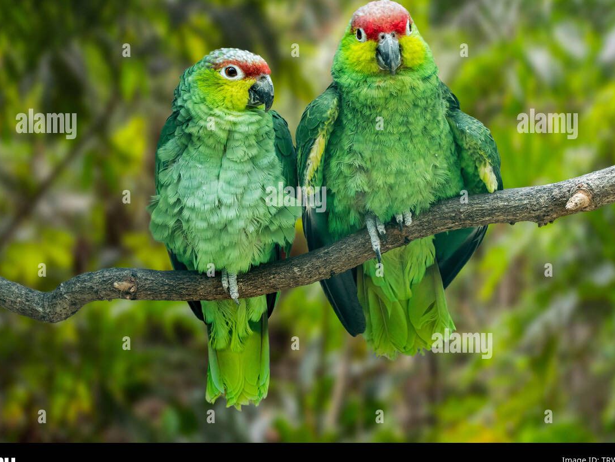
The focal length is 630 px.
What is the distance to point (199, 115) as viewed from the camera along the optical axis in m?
2.50

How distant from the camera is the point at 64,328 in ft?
14.2

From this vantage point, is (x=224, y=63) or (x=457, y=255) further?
(x=457, y=255)

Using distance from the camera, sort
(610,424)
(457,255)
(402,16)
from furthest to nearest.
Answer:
(610,424) > (457,255) > (402,16)

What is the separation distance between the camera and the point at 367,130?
2539mm

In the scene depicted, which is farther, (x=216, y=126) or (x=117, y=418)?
(x=117, y=418)

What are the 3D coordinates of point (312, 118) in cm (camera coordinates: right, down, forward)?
(2, -45, 254)

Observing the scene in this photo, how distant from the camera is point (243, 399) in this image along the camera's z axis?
2.73m

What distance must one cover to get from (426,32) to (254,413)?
2931 mm

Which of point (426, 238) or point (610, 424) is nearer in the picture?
point (426, 238)

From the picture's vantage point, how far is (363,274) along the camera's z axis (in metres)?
2.81

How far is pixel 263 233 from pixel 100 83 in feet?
8.48

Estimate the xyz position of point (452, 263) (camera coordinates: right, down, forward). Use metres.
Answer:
(0.66, 0.15, 2.92)

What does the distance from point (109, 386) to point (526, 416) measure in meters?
2.86

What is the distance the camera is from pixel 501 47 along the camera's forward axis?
410cm

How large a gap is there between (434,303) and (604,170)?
909 mm

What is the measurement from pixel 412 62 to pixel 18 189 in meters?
3.19

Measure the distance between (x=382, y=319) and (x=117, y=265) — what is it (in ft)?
7.80

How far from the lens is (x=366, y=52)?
249 cm

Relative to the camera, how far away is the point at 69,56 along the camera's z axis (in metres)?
4.14

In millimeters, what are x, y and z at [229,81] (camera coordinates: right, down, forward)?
(-305, -587, 2476)

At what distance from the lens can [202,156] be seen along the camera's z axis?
8.17 ft

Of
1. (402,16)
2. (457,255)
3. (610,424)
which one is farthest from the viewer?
(610,424)
